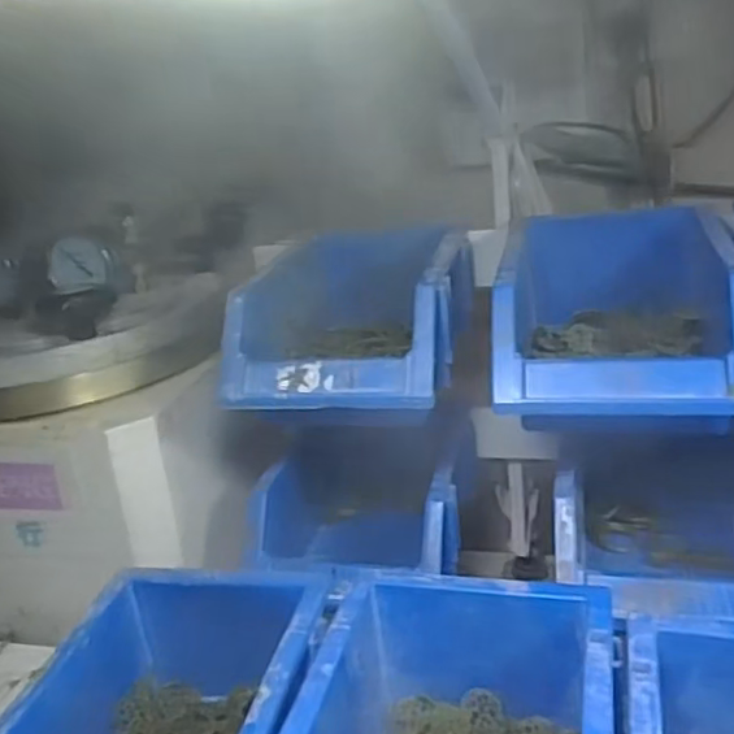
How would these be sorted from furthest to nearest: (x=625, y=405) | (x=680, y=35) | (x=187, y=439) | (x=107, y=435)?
(x=680, y=35) → (x=187, y=439) → (x=107, y=435) → (x=625, y=405)

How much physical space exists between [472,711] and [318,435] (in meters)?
0.255

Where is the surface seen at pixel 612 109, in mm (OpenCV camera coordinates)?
(226, -237, 704)

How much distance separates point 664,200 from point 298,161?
35.7cm

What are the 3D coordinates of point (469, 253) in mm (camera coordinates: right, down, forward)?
(69, -77, 520)

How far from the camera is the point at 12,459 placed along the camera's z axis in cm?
48.0

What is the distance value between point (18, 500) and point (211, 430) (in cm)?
12.8

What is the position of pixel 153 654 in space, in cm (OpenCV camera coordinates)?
(-11.7, 15.7, 43.2)

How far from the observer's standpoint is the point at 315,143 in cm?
77.2

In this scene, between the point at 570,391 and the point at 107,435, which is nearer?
the point at 570,391

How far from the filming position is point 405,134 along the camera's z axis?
76.6 cm

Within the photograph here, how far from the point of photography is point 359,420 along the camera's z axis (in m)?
0.598

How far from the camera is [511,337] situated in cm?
39.3

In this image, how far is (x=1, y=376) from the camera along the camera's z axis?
18.04 inches

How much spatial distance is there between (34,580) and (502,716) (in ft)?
1.015

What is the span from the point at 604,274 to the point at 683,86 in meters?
0.303

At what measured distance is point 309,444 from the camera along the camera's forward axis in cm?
59.0

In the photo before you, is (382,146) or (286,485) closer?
(286,485)

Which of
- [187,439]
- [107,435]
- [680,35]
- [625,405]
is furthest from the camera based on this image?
[680,35]

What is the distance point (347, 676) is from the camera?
34.7cm

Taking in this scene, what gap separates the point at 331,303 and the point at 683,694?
32.3 cm

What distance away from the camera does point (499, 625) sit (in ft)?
1.225

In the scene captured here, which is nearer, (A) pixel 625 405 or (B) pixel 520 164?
(A) pixel 625 405
